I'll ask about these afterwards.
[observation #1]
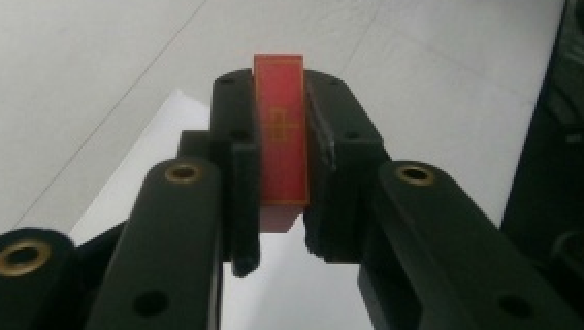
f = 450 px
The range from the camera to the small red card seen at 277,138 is 4.1 in.
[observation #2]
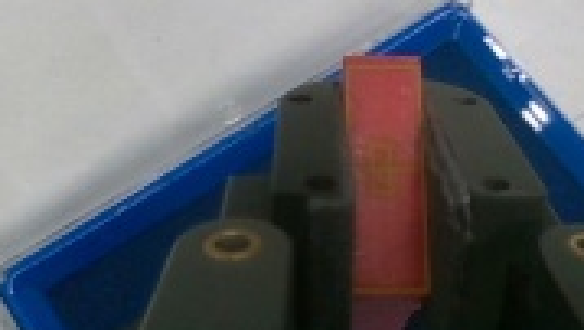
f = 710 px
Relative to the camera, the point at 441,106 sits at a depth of 4.3 in.
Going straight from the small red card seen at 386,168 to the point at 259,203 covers 0.9 in.
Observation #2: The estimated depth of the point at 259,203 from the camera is 3.7 in.
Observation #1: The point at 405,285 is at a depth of 3.2 in.
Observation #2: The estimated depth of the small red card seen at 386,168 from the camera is 4.2 in.
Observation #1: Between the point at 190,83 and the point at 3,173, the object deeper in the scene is the point at 190,83.
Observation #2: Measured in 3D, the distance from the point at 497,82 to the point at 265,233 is 4.4 in.
